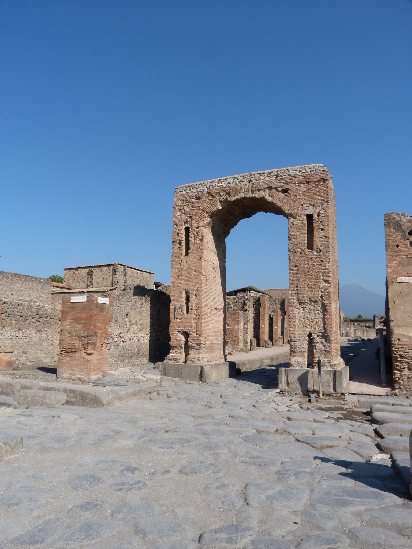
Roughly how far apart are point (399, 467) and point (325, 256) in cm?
666

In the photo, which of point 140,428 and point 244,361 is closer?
point 140,428

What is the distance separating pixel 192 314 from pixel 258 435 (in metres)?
6.32

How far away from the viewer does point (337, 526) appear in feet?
8.80

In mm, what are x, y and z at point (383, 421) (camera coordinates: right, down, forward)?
(2748, 2285, 5902)

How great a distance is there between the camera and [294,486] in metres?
3.46

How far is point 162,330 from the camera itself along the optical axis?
13.8 m

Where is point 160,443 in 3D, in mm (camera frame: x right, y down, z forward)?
(-564, 2087, 4707)

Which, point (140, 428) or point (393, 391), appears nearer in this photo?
point (140, 428)

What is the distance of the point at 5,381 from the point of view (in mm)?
7535

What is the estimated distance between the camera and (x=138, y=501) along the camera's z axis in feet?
9.99

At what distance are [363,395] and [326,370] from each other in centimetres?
96

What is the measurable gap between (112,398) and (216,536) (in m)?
4.90

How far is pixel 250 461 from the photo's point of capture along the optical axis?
13.6 ft

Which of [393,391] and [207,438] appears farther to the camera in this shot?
[393,391]

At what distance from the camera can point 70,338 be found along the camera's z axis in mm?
9891

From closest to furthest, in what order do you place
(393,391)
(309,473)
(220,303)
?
(309,473) → (393,391) → (220,303)

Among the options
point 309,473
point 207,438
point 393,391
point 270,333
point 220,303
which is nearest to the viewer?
point 309,473

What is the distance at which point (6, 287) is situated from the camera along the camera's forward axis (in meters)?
22.6

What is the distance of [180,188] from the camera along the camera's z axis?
12203 millimetres

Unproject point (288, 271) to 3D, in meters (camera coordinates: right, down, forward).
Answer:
(2.24, -0.08, 10.28)

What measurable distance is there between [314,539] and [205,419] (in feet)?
12.6

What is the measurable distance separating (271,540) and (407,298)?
8.02m
